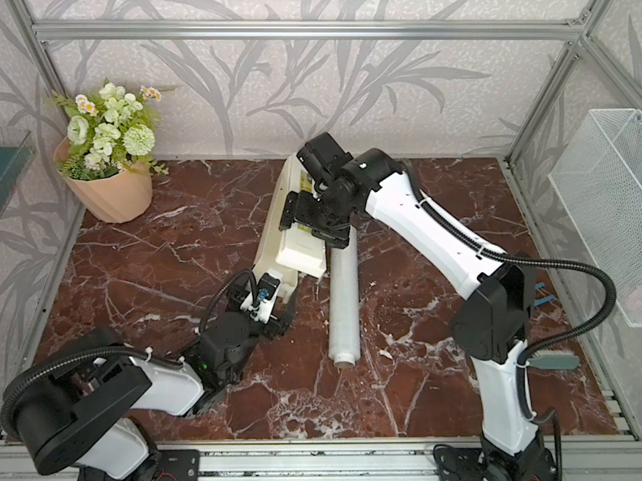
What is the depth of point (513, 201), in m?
1.146
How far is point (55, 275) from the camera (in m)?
1.053
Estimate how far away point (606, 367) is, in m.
0.913
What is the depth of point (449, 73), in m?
1.078
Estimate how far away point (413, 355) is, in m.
0.886
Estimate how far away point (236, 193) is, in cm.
115.3
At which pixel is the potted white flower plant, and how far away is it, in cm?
(104, 151), 88.1 cm
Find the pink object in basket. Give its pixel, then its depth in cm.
(638, 302), 73.1 cm
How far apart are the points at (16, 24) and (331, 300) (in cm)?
87.5
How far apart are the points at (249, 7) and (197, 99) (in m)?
0.282
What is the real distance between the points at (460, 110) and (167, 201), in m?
0.800
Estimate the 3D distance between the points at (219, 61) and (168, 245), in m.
0.454
